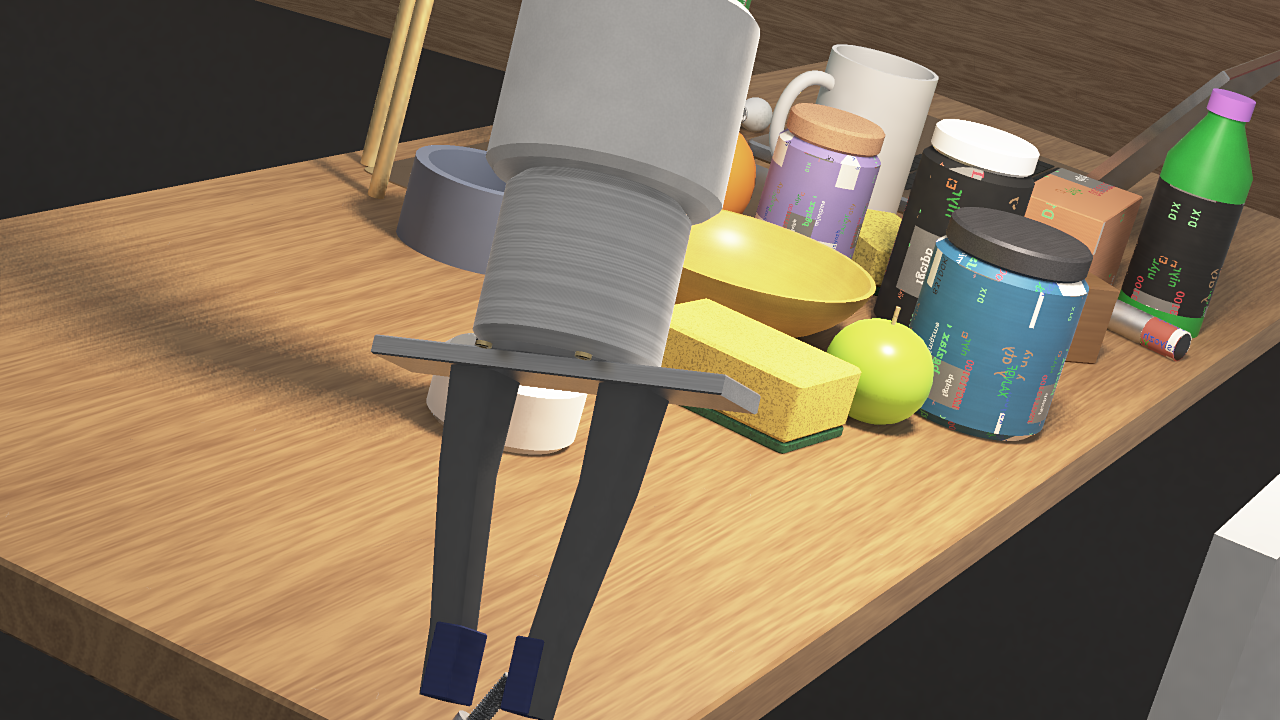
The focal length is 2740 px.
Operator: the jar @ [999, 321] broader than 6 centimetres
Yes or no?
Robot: yes
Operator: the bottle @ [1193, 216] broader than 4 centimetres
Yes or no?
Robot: yes
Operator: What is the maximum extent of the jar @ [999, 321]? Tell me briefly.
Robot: Roughly 13 centimetres at its longest.
